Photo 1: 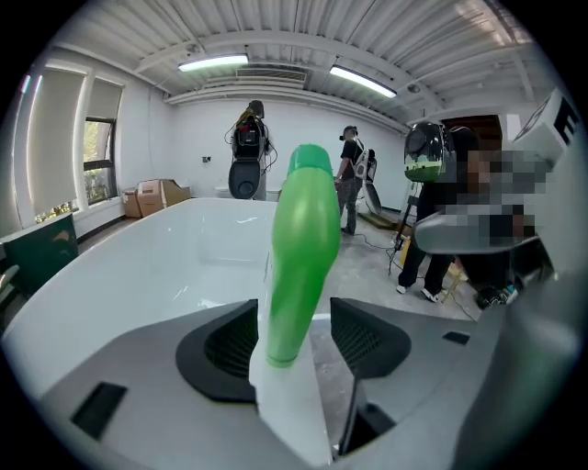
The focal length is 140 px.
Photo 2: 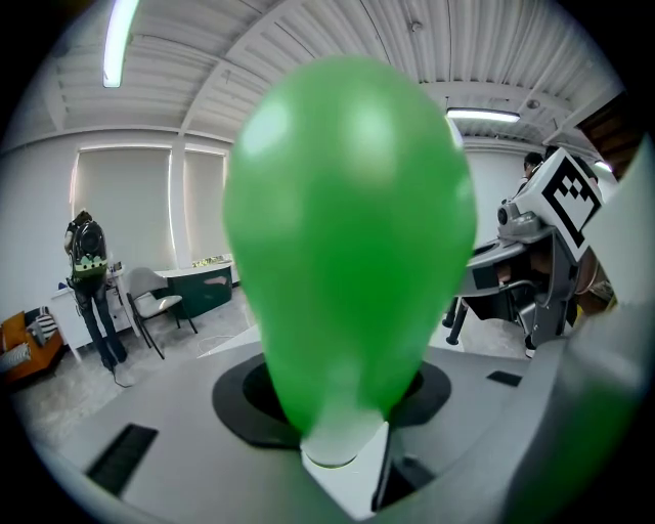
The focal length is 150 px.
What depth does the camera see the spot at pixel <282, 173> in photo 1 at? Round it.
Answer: around 2.9 metres
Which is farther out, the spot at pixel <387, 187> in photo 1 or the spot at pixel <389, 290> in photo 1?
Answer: the spot at pixel <387, 187> in photo 1
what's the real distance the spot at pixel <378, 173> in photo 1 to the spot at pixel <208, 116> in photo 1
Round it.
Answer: around 4.3 metres
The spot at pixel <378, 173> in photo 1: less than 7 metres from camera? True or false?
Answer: true
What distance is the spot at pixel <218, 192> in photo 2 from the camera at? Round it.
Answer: around 2.2 metres
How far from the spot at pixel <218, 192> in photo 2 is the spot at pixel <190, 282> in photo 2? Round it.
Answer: around 1.7 metres
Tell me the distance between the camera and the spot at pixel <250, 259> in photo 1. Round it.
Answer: around 1.0 metres
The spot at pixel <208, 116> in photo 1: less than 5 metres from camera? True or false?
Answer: true
